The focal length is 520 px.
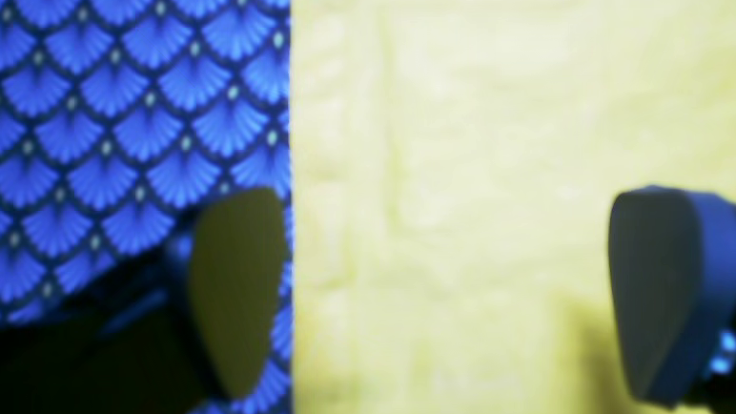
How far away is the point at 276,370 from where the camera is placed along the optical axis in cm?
19.7

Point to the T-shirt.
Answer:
(594, 95)

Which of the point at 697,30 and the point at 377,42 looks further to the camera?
the point at 377,42

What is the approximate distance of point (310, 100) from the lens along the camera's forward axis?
20.8cm

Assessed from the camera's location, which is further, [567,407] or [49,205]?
[49,205]

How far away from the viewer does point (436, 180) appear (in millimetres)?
184

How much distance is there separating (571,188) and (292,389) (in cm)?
12.3

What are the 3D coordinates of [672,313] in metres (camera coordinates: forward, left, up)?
(0.070, -0.045, -0.016)

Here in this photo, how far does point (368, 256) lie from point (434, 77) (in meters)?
0.07

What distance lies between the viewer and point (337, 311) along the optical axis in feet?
0.62

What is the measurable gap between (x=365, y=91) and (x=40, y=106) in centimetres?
15.1

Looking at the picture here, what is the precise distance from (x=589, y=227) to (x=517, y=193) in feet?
0.09

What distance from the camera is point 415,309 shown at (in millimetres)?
179

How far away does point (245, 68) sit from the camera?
221mm

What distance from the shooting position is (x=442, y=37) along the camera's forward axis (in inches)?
7.63

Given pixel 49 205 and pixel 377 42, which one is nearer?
pixel 377 42

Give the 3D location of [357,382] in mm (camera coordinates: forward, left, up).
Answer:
(182, 3, -63)

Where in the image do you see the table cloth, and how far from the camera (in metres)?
(116, 95), 0.242 metres

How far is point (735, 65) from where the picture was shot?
0.15 m
